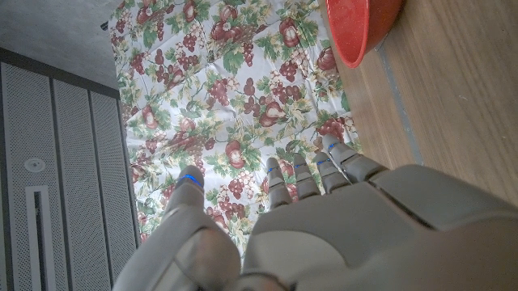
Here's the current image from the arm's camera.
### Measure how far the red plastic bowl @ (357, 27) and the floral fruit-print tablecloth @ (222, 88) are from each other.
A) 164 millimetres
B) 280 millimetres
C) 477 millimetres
C

